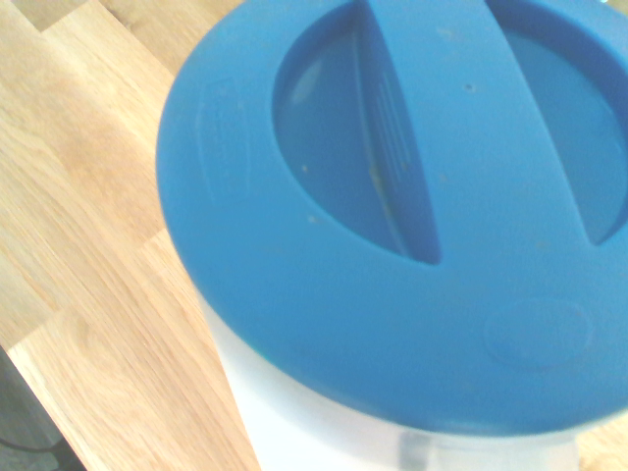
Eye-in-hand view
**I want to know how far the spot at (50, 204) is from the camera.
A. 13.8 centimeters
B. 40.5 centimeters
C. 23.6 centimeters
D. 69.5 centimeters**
B.

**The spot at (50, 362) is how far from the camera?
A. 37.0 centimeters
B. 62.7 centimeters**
A.

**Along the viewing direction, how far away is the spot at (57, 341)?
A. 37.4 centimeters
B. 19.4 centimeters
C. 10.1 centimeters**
A.

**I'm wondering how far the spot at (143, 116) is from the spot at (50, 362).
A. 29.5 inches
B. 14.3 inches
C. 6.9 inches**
C.

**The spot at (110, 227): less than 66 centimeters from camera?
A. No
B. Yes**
B.

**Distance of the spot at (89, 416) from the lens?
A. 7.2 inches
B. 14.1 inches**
B.

